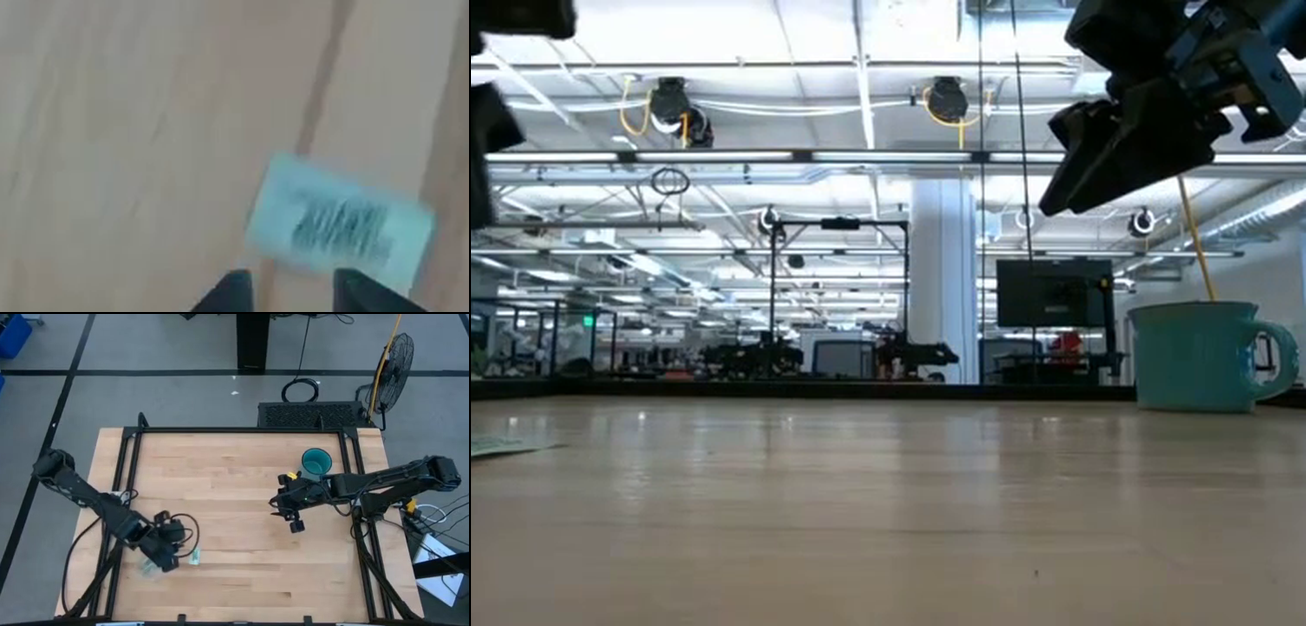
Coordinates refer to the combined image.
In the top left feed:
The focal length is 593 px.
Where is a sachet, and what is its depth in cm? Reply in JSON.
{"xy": [342, 223], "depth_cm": 20.0}
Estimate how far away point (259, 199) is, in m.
0.20
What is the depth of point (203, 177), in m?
0.20
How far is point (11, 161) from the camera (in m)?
0.20
